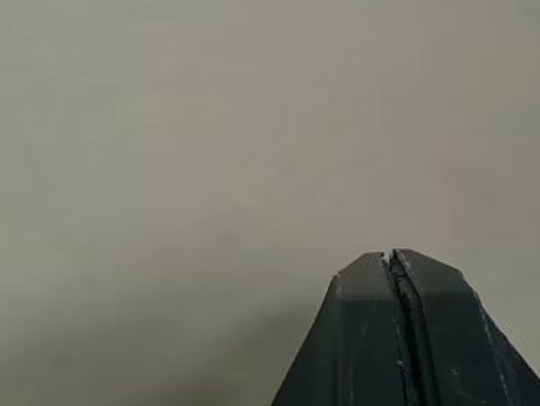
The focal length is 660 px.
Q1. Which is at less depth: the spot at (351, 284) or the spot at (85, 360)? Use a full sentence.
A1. From the camera's viewpoint, the closer of the spot at (351, 284) and the spot at (85, 360) is the spot at (351, 284).

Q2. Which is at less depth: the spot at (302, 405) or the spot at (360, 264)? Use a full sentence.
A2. From the camera's viewpoint, the closer of the spot at (302, 405) and the spot at (360, 264) is the spot at (302, 405).

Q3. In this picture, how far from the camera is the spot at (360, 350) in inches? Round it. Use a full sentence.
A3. Measured from the camera, the spot at (360, 350) is 3 inches away.

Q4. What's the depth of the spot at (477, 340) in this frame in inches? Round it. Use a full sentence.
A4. The depth at the spot at (477, 340) is 3 inches.

